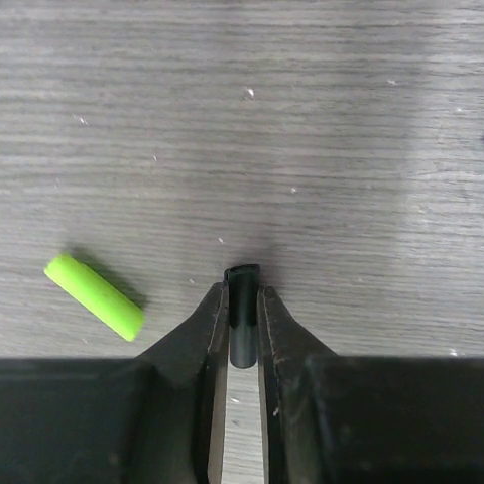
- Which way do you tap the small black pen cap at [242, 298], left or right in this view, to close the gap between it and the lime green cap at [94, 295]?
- Left.
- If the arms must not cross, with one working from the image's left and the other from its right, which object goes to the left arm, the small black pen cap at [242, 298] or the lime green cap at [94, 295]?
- The lime green cap.
